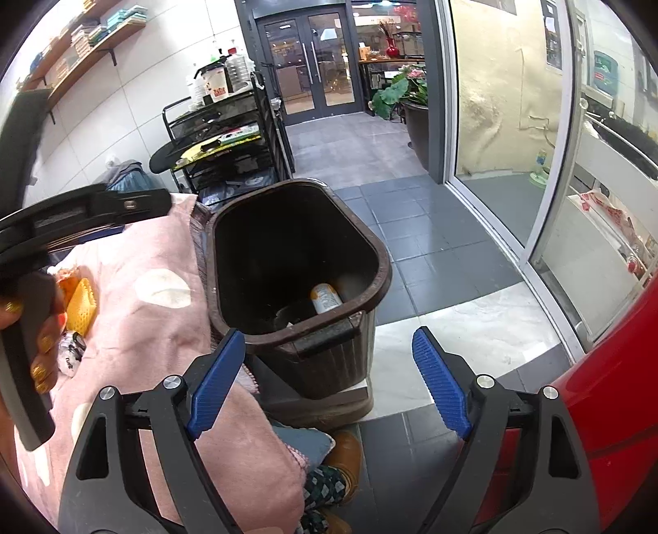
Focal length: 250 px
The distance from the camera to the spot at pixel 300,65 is 313.1 cm.
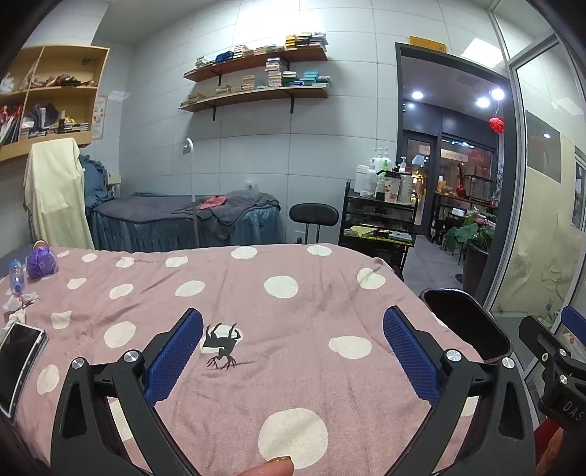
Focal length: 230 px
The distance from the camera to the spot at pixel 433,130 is 341.9 cm.
